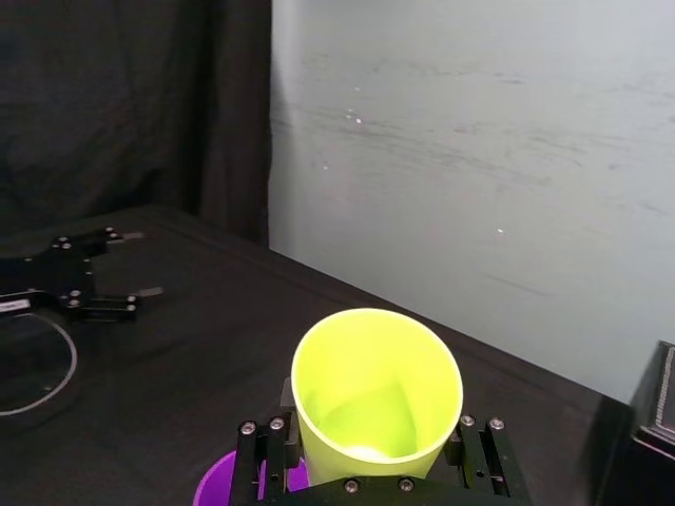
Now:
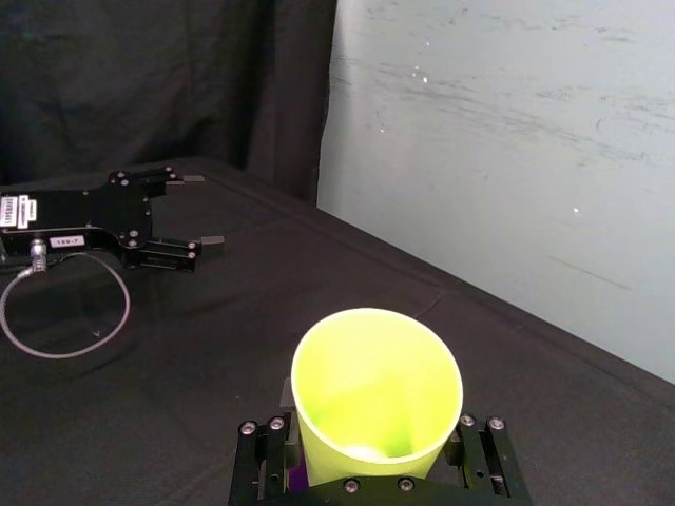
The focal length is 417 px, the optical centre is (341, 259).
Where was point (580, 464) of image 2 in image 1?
hidden
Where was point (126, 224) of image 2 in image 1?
[67, 284]
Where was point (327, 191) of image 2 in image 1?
[281, 227]
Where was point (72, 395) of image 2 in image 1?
[22, 450]
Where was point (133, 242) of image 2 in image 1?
[75, 301]
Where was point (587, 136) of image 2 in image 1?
[501, 165]
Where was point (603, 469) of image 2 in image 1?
hidden
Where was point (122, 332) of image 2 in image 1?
[71, 384]
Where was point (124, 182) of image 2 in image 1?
[66, 246]
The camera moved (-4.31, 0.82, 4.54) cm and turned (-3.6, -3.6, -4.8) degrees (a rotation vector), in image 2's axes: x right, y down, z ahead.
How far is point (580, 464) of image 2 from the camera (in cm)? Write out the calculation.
Match in image 1: hidden, so can't triangulate
Estimated depth ≈ 30.4 cm
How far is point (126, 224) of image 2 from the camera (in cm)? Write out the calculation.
Match in image 1: (67, 284)
Lens distortion: small
Corrected for the turn = (67, 284) rotated by (3.6, 3.6, 4.8) degrees = (103, 236)
Parallax in x = 103 − 126 = -23 px
Pixels from centre = 103 − 341 = -238 px
Depth = (focal length × move right − pixels from centre × move ahead) / parallax = (417 × (-4.31) − (-238) × 4.54) / (-23) = (-1797.27 − (-1080.52)) / (-23) = -716.75 / (-23) = 31.2 cm
